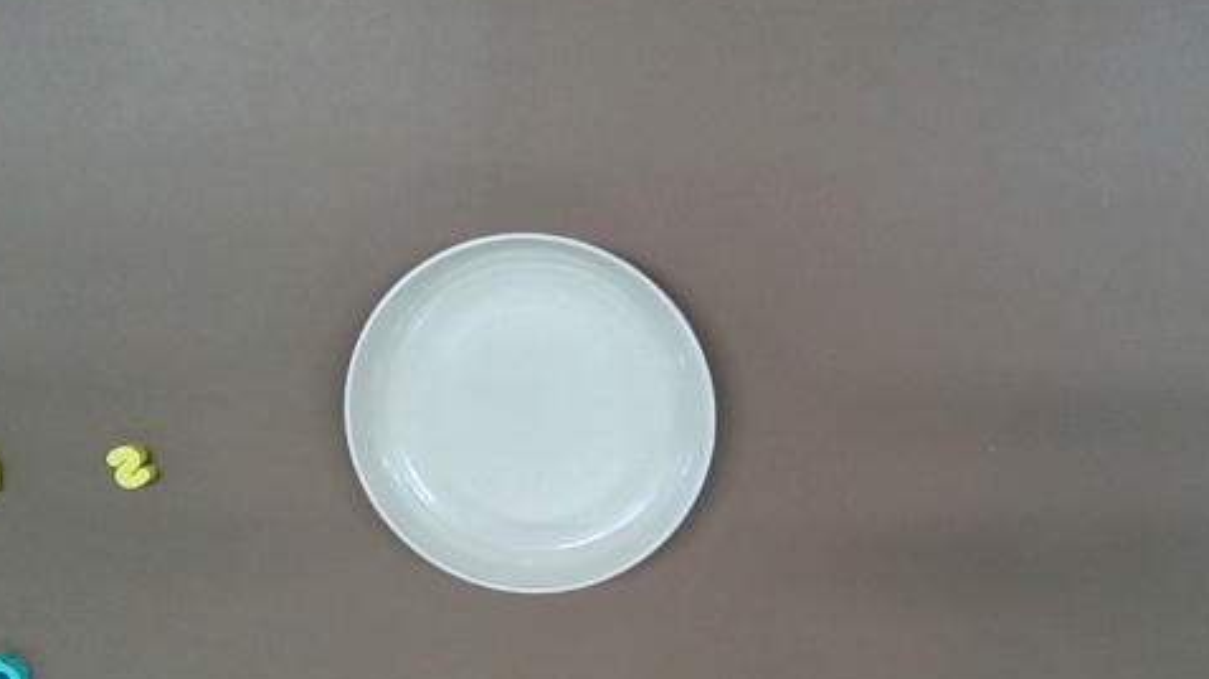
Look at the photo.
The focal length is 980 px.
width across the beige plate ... 20.0 centimetres.
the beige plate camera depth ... 54.4 centimetres.
